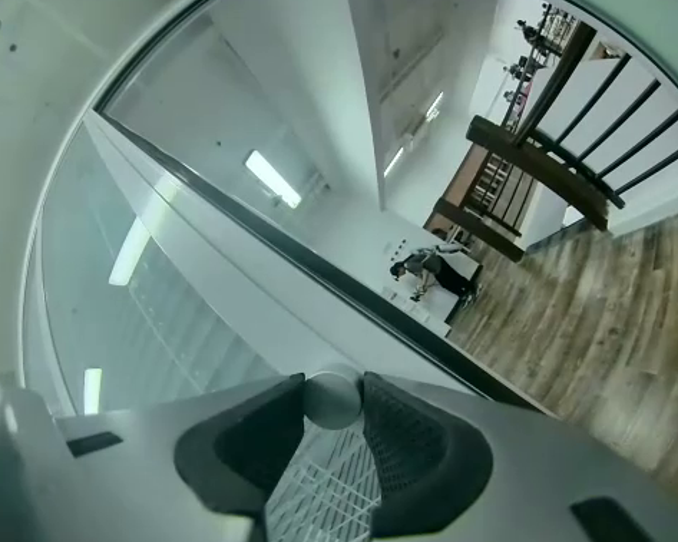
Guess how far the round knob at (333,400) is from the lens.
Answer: Its depth is about 4.0 inches.
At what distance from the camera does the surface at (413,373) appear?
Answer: The camera is 4.7 inches from the surface at (413,373).
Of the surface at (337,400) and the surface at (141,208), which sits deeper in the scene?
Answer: It's the surface at (141,208).
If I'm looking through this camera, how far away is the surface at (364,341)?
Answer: 4.9 inches or so.
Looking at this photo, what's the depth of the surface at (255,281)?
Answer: Maybe 5.4 inches.
